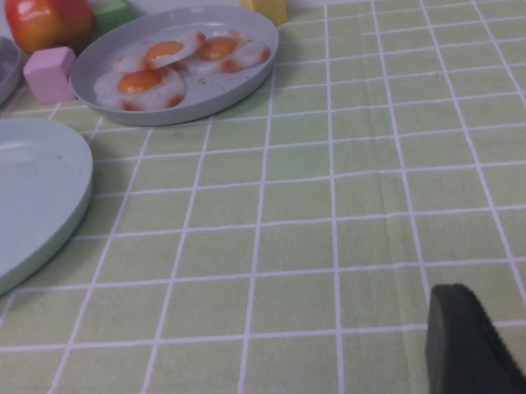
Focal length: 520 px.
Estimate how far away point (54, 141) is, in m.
0.409
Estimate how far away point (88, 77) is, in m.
0.478
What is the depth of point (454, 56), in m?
0.446
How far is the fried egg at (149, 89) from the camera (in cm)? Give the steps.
Real size ≈ 8.1 cm
Edges: (95, 93), (185, 87)
Size in pixels = √((185 - 95)² + (93 - 87)²) = 90 px
Distance from the camera = focal length × real size / size in pixels = 520 × 8.1 / 90 = 46.8 cm
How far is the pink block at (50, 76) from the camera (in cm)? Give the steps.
Real size ≈ 4.8 cm
Edges: (47, 49), (54, 102)
Size in pixels = √((54 - 47)² + (102 - 49)²) = 53 px
Distance from the camera = focal length × real size / size in pixels = 520 × 4.8 / 53 = 47.1 cm
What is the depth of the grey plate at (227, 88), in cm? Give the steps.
Real size ≈ 18.7 cm
Edges: (74, 91), (278, 42)
Size in pixels = √((278 - 74)² + (91 - 42)²) = 210 px
Distance from the camera = focal length × real size / size in pixels = 520 × 18.7 / 210 = 46.3 cm
